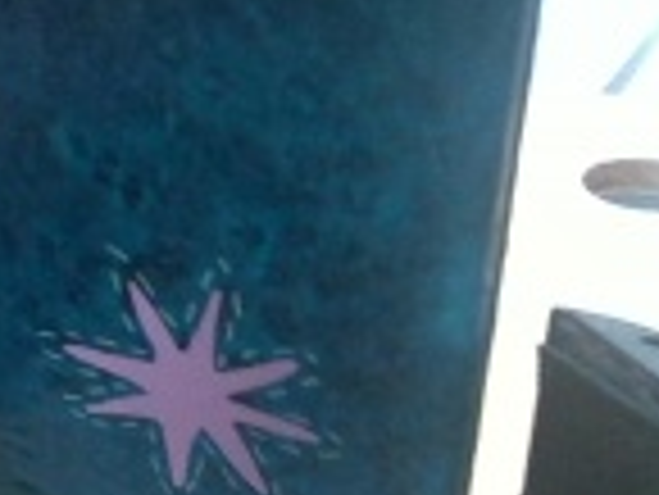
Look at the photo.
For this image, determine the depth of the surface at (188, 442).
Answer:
I'd estimate 82 mm.
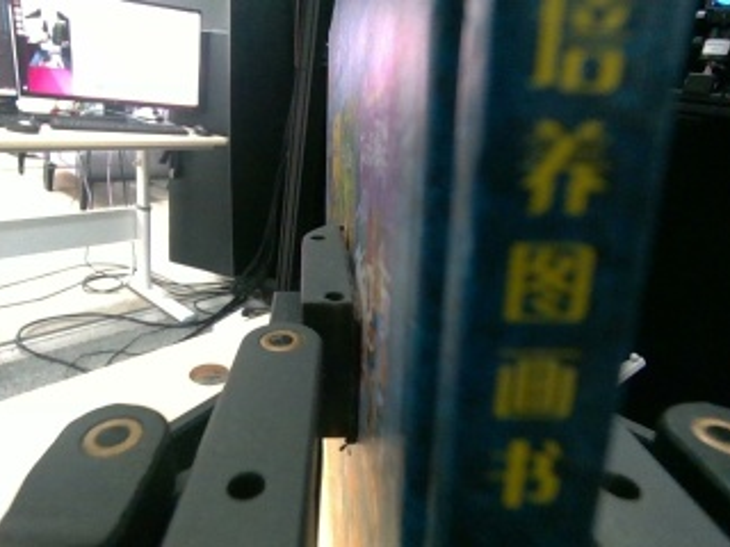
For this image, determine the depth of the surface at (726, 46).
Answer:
I'd estimate 1033 mm.
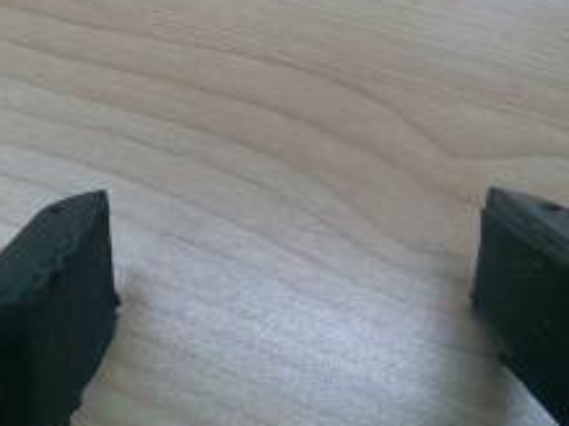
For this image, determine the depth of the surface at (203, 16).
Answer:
I'd estimate 145 mm.
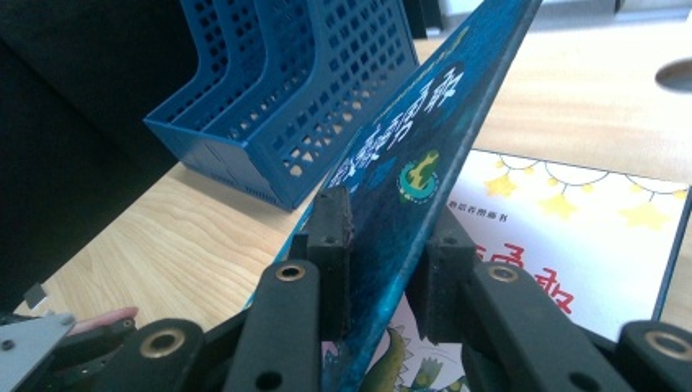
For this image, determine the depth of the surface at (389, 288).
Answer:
I'd estimate 76 mm.
